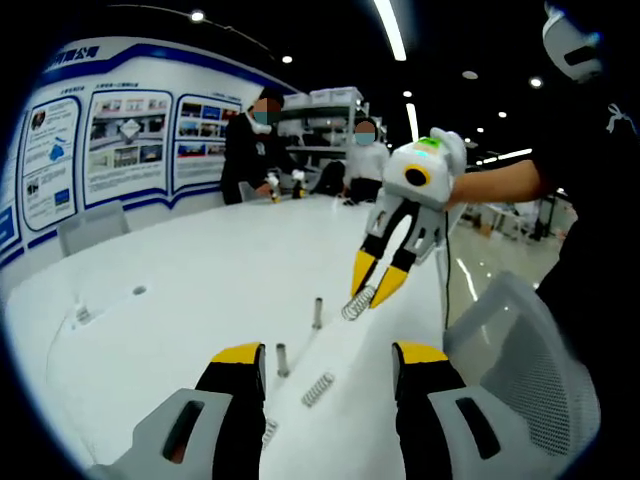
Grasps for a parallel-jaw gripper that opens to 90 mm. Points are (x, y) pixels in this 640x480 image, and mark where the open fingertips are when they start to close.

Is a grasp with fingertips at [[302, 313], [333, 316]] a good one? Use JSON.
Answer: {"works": true}

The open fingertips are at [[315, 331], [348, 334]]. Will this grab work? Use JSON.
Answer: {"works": false, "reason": "misses"}

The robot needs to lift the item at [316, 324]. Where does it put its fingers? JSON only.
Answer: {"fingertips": [[302, 313], [333, 315]]}

